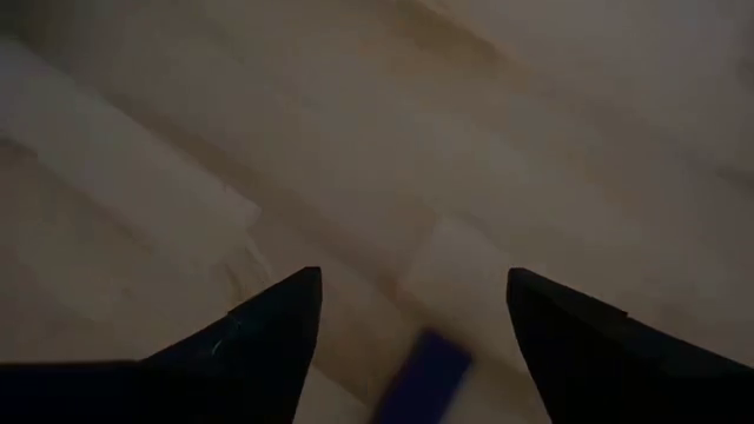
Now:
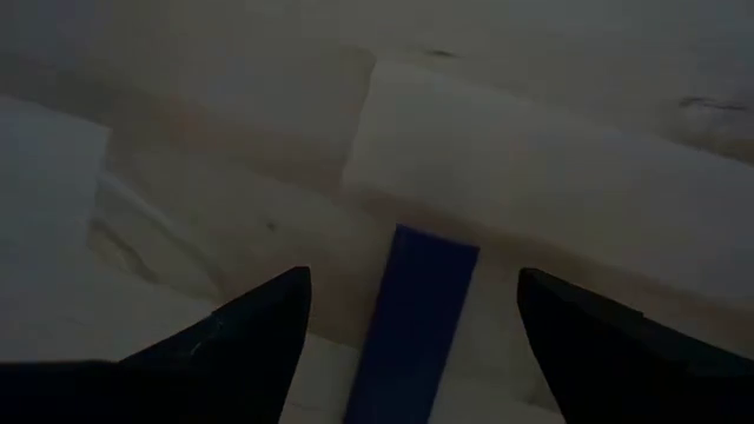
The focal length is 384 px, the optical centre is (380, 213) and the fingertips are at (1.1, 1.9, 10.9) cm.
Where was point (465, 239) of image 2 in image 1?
[468, 350]
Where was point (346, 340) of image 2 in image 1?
[364, 398]
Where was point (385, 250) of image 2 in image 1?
[410, 342]
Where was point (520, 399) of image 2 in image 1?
out of view
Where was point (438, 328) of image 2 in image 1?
[431, 409]
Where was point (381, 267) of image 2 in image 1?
[405, 353]
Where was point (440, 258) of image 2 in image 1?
[446, 358]
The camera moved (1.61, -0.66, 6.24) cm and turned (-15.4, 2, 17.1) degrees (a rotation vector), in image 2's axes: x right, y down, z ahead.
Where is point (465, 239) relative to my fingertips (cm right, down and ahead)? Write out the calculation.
Match in image 1: (468, 350)
Lens distortion: small
Corrected for the turn = (468, 350) rotated by (15.4, -2, -17.1) degrees = (470, 215)
Parallax in y = 215 - 239 = -24 px
Pixels from centre = 215 - 213 = 2 px
Depth = (focal length * move down - pixels from centre * move ahead) / parallax = (384 * (-0.66) - 2 * 6.24) / (-24) = (-253.44 - 12.48) / (-24) = -265.92 / (-24) = 11.1 cm
Right of the camera = (x - centre x) * depth / focal length = (465 - 380) * 11.1 / 384 = 2.5 cm
Down from the camera = (y - centre y) * depth / focal length = (239 - 213) * 11.1 / 384 = 0.8 cm
Offset = (right, down, depth) - fingertips = (2.5, 0.8, 11.1) - (1.1, 1.9, 10.9) = (1.4, -1.1, 0.2) cm
Would the fingertips close on that exact spot? maybe
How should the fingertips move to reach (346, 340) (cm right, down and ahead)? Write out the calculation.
Match in image 1: (364, 398)
Lens distortion: small
Corrected for the turn = (364, 398) rotated by (15.4, -2, -17.1) degrees = (389, 283)
Parallax in y = 283 - 340 = -57 px
Pixels from centre = 283 - 213 = 70 px
Depth = (focal length * move down - pixels from centre * move ahead) / parallax = (384 * (-0.66) - 70 * 6.24) / (-57) = (-253.44 - 436.8) / (-57) = -690.24 / (-57) = 12.1 cm
Right of the camera = (x - centre x) * depth / focal length = (346 - 380) * 12.1 / 384 = -1.1 cm
Down from the camera = (y - centre y) * depth / focal length = (340 - 213) * 12.1 / 384 = 4.0 cm
Offset = (right, down, depth) - fingertips = (-1.1, 4.0, 12.1) - (1.1, 1.9, 10.9) = (-2.2, 2.1, 1.2) cm
Would the fingertips close on that exact spot? no
